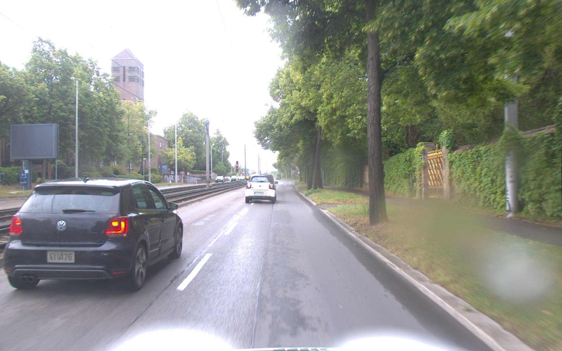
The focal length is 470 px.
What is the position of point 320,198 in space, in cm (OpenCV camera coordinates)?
(196, 137, 2661)

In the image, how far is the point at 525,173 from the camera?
14.6m

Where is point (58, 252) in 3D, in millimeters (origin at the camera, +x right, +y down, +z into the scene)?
(-2379, 802, 4952)

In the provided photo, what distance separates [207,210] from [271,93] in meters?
27.6

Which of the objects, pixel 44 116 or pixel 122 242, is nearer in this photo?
pixel 122 242

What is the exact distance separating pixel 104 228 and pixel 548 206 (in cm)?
1240

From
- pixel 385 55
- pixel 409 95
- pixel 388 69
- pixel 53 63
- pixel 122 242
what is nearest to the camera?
pixel 122 242

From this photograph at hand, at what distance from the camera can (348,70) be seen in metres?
26.3

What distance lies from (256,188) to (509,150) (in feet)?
43.3

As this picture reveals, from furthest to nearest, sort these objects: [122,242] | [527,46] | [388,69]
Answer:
1. [388,69]
2. [527,46]
3. [122,242]

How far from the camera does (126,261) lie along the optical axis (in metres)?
5.64

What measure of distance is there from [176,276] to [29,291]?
2472mm

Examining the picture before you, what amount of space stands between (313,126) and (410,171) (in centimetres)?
1493

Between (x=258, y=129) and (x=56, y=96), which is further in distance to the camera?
(x=56, y=96)

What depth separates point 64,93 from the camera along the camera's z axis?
50.7 metres

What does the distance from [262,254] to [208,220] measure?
7132 millimetres

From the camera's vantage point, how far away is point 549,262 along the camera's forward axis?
22.1ft

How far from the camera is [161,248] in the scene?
7.20 metres

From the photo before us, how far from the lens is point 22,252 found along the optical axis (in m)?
4.88

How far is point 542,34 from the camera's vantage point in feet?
22.8

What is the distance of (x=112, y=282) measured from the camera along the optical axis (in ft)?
17.1

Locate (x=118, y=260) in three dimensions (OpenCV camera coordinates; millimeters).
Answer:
(-1863, 927, 5252)

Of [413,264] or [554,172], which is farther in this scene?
[554,172]
